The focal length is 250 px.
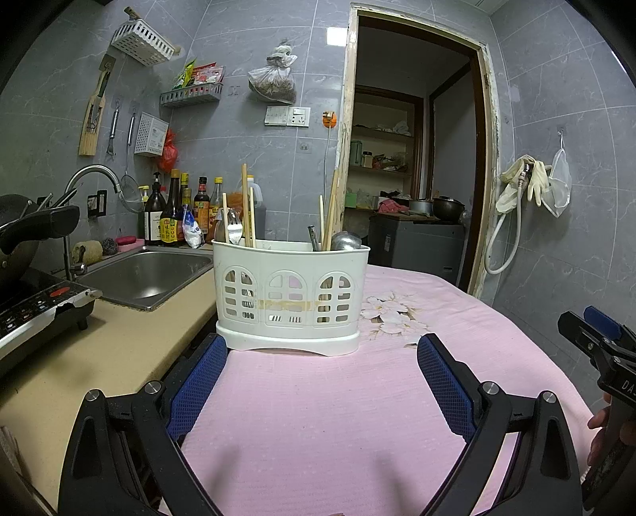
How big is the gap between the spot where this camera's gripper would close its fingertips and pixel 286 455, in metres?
0.105

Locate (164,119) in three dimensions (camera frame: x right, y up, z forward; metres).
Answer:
(-0.659, 0.631, 0.737)

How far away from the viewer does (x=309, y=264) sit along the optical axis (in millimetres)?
252

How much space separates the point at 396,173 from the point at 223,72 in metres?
1.762

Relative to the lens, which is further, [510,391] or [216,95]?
[216,95]

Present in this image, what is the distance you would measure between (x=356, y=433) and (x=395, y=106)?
2553 millimetres

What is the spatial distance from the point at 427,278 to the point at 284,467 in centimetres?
61.1

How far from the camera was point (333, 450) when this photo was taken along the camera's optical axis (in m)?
0.146

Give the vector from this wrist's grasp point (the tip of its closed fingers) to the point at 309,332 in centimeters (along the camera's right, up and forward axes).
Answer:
(-1.2, -3.9, 14.2)

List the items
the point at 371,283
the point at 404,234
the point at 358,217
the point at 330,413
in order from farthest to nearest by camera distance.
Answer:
the point at 358,217
the point at 404,234
the point at 371,283
the point at 330,413

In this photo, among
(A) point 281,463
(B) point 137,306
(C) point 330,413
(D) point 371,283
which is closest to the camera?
(A) point 281,463

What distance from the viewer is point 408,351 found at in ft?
0.954

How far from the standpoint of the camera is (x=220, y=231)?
0.281m

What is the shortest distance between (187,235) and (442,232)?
131.2 cm

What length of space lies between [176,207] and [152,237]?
0.139 meters

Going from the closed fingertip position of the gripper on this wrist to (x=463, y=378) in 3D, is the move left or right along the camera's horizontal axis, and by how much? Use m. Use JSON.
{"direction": "right", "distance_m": 0.051}

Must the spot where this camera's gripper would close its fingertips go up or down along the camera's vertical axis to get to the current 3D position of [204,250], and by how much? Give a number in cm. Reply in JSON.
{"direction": "up", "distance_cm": 8.8}

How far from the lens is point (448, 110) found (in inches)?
55.88

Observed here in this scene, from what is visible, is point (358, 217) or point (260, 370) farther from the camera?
point (358, 217)

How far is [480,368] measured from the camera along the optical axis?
0.249 metres

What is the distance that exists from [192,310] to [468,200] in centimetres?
155.6

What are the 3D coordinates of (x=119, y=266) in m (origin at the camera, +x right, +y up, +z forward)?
(-0.590, 0.004, 0.542)

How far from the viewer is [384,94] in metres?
1.808

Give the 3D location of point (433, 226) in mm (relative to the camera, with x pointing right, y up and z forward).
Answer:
(658, 237, 1292)

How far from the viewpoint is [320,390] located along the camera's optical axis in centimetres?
21.6

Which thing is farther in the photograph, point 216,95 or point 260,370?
point 216,95

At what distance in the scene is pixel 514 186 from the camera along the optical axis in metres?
0.746
